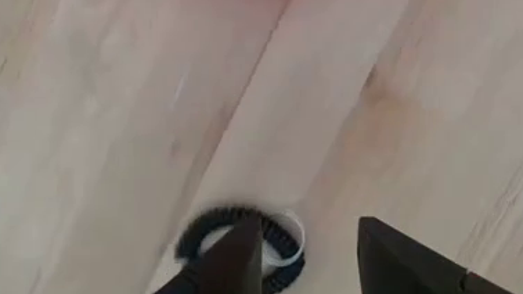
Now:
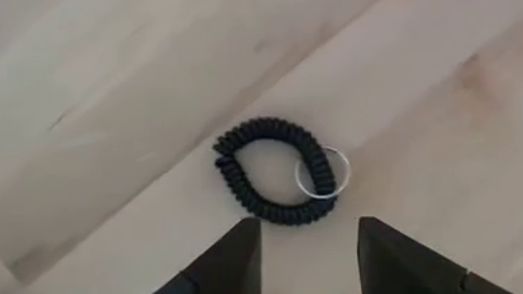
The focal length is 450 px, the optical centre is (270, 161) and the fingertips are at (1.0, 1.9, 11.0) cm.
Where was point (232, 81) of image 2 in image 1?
[165, 190]
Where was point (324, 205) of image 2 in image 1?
[293, 269]
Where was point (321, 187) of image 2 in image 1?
[285, 252]
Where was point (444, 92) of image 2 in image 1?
[358, 117]
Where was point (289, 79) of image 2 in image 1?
[213, 168]
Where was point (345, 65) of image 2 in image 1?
[256, 133]
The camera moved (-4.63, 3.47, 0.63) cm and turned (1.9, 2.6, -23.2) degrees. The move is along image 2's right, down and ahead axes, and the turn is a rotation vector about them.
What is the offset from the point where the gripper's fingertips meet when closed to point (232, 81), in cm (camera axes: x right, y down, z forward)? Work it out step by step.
Match in image 1: (165, 190)
Lens distortion: small
Without the rotation = (165, 190) rotated by (-1.9, -2.6, 23.2) degrees = (138, 157)
Parallax in x = 138 − 232 = -94 px
Pixels from centre = 138 − 270 = -132 px
Depth = (focal length × move right − pixels from centre × move ahead) ÷ parallax = (450 × (-4.63) − (-132) × 0.63) ÷ (-94) = (-2083.5 − (-83.16)) ÷ (-94) = -2000.34 ÷ (-94) = 21.3 cm
Right of the camera = (x − centre x) × depth ÷ focal length = (232 − 270) × 21.3 ÷ 450 = -1.8 cm
Down from the camera = (y − centre y) × depth ÷ focal length = (81 − 161) × 21.3 ÷ 450 = -3.8 cm
From the fingertips = (right, down, depth) − fingertips = (-1.8, -3.8, 21.3) − (1.0, 1.9, 11.0) = (-2.8, -5.7, 10.3) cm
Between the fingers? no
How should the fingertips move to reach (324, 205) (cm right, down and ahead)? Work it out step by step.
Match in image 1: (293, 269)
Lens distortion: small
Without the rotation = (293, 269) rotated by (-1.9, -2.6, 23.2) degrees = (225, 281)
Parallax in x = 225 − 324 = -99 px
Pixels from centre = 225 − 270 = -45 px
Depth = (focal length × move right − pixels from centre × move ahead) ÷ parallax = (450 × (-4.63) − (-45) × 0.63) ÷ (-99) = (-2083.5 − (-28.35)) ÷ (-99) = -2055.15 ÷ (-99) = 20.8 cm
Right of the camera = (x − centre x) × depth ÷ focal length = (324 − 270) × 20.8 ÷ 450 = 2.5 cm
Down from the camera = (y − centre y) × depth ÷ focal length = (205 − 161) × 20.8 ÷ 450 = 2.0 cm
From the fingertips = (right, down, depth) − fingertips = (2.5, 2.0, 20.8) − (1.0, 1.9, 11.0) = (1.5, 0.1, 9.8) cm
Between the fingers? no
